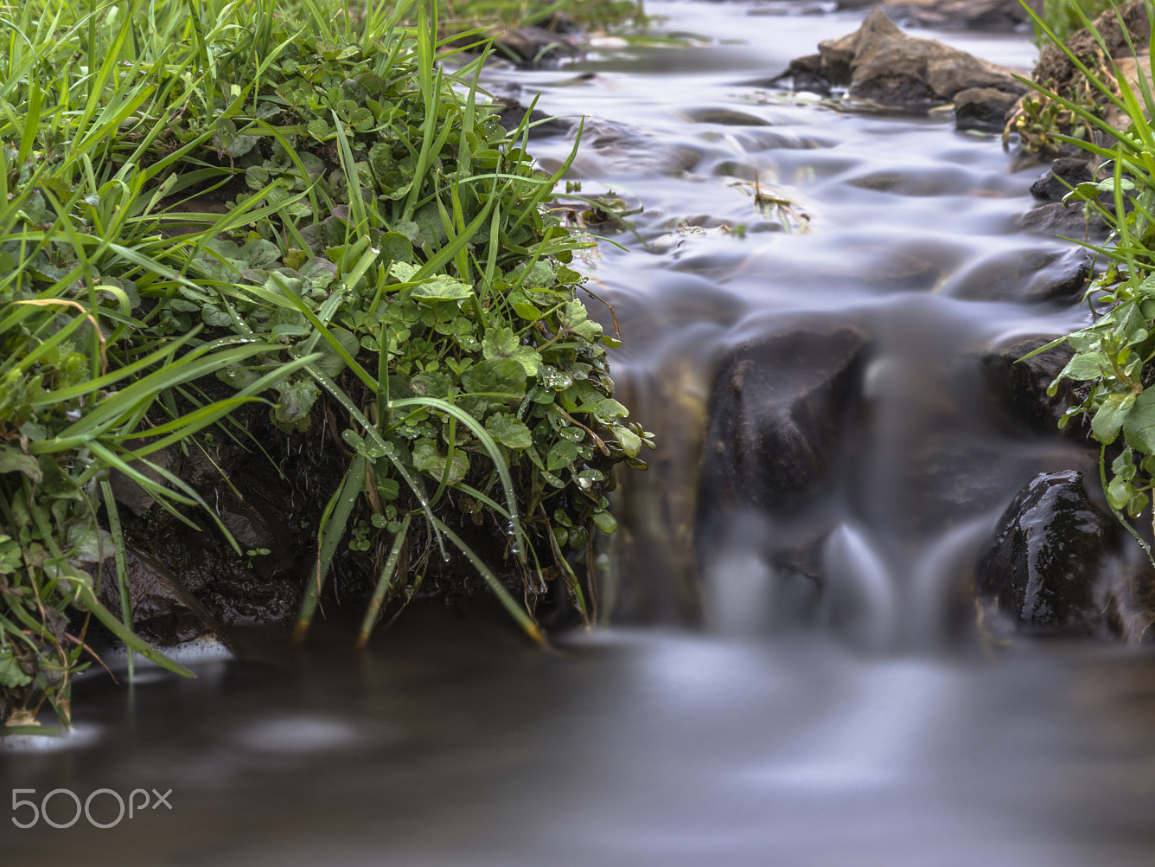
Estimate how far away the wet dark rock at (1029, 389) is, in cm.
265.0
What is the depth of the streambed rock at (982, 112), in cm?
506.2
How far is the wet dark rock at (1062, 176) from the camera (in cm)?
377.3
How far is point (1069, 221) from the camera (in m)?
3.480
